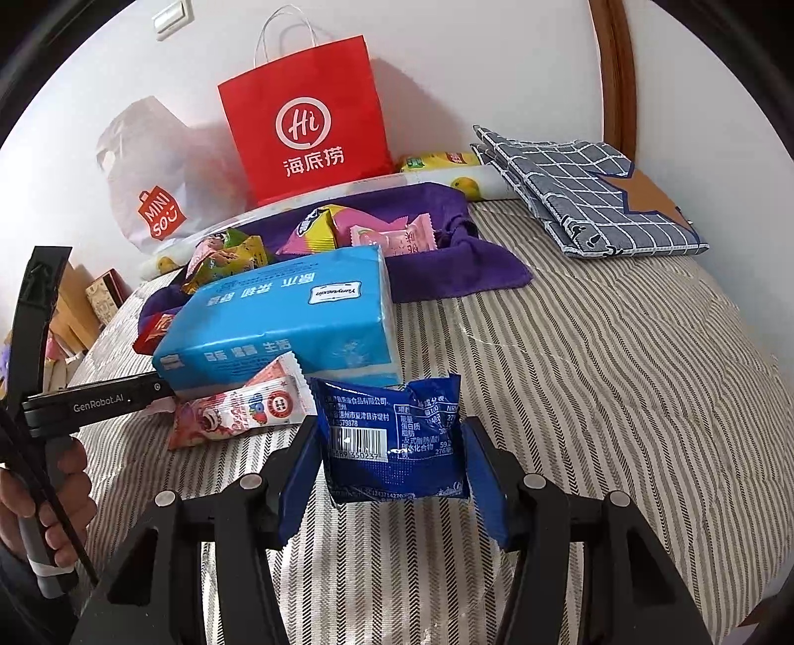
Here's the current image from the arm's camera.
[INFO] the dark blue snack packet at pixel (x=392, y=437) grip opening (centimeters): 4.9
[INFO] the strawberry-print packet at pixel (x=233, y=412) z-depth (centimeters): 15.3
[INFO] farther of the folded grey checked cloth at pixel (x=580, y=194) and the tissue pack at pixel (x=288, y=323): folded grey checked cloth
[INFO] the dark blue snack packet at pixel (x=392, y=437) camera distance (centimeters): 10.0
